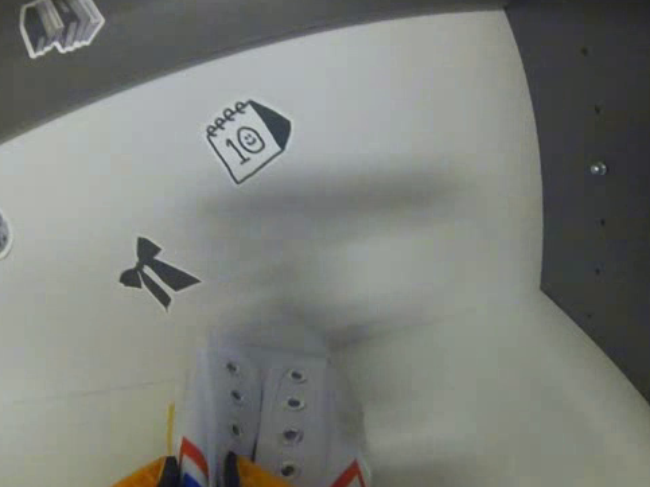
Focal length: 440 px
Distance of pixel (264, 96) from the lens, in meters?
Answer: Around 0.199 m.
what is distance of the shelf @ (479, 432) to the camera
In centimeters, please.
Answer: Around 18.6 cm.
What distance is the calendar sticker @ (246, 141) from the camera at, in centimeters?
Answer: Around 20.6 cm.
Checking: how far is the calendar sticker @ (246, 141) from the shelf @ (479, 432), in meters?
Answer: Around 0.199 m.
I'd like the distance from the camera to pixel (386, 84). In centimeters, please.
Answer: Around 20.7 cm.
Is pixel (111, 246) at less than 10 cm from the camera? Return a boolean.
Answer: False
